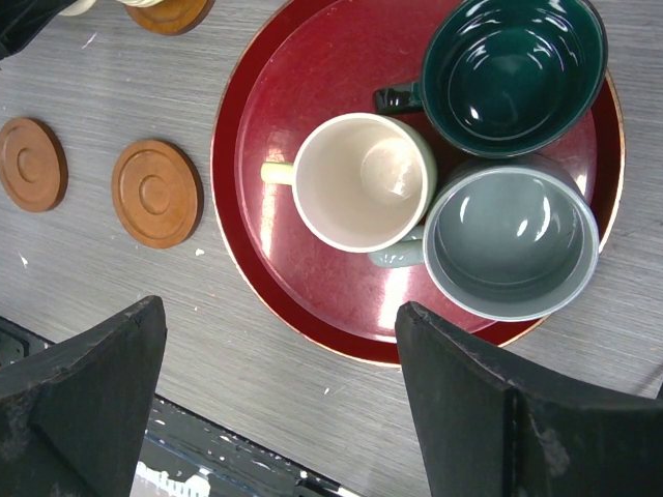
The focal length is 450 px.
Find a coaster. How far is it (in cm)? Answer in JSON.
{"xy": [30, 155], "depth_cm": 51.5}
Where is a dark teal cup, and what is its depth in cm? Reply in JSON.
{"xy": [506, 88], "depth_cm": 30.0}
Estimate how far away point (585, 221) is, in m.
0.234
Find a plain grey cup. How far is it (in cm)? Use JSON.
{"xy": [506, 249], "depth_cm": 32.5}
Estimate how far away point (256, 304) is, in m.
0.441
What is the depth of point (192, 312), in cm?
47.7
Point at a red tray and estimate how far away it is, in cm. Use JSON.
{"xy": [335, 49], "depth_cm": 35.0}
